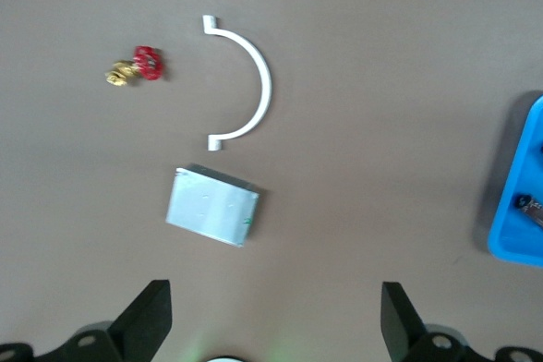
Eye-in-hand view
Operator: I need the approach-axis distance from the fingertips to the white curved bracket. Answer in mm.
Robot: ~367 millimetres
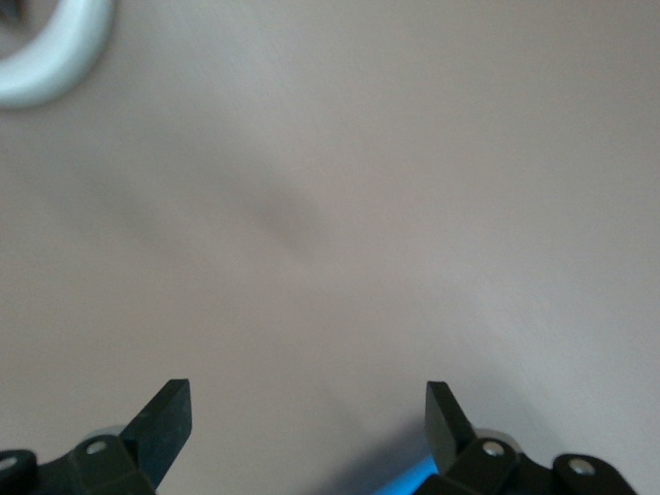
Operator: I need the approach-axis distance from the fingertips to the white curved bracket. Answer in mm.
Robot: ~98 millimetres
